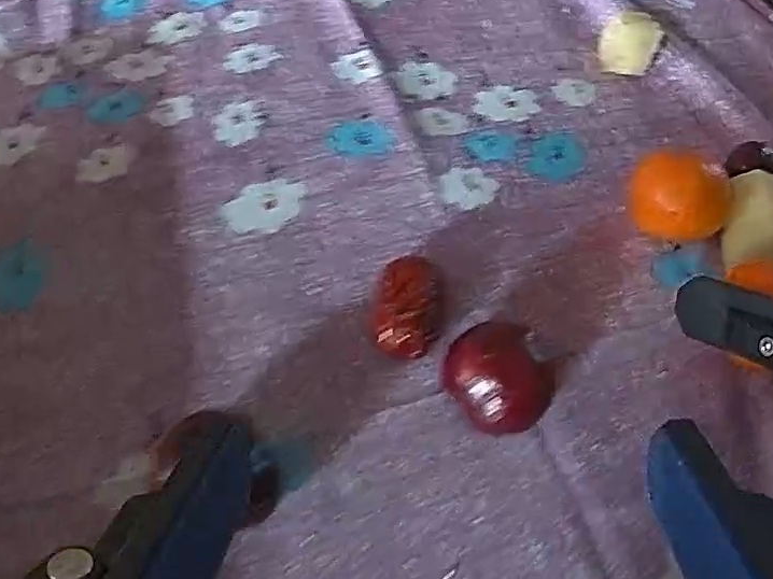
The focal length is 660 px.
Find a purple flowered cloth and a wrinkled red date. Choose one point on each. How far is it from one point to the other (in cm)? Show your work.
Purple flowered cloth: pixel (224, 80), depth: about 23.6 cm
Wrinkled red date: pixel (409, 288), depth: about 18.0 cm
Gap across the image: about 10.6 cm
Depth gap = 23.6 - 18.0 = 5.6 cm
Straight-line distance = sqrt(gap across the image^2 + depth gap^2) = sqrt(10.6^2 + 5.6^2) = 12.0 cm
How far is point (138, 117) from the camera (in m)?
0.218
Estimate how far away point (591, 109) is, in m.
0.264
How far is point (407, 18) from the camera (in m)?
0.277
